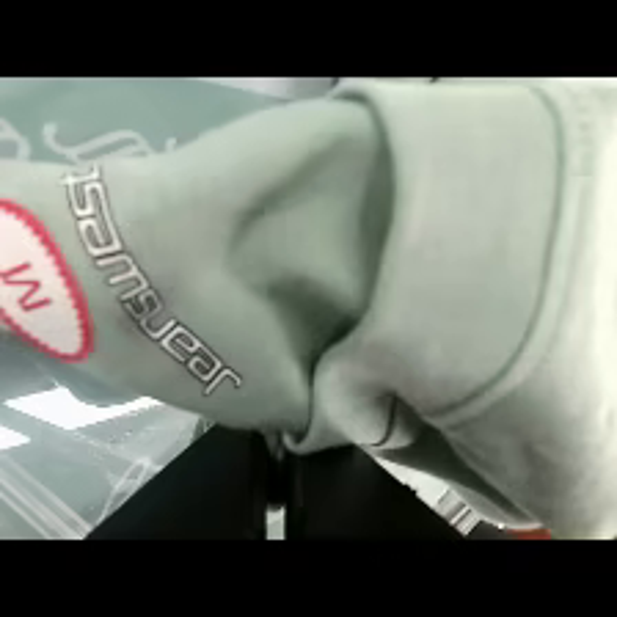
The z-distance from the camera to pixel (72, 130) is 147 mm.
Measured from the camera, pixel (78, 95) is 145 mm away.
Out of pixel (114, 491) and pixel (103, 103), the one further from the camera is pixel (114, 491).
